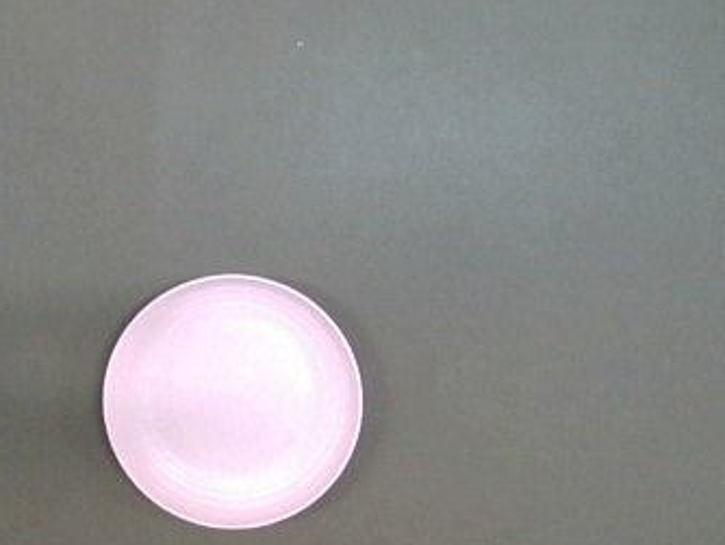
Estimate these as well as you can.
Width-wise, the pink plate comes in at 7.7 inches.
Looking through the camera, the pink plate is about 25.7 inches away.
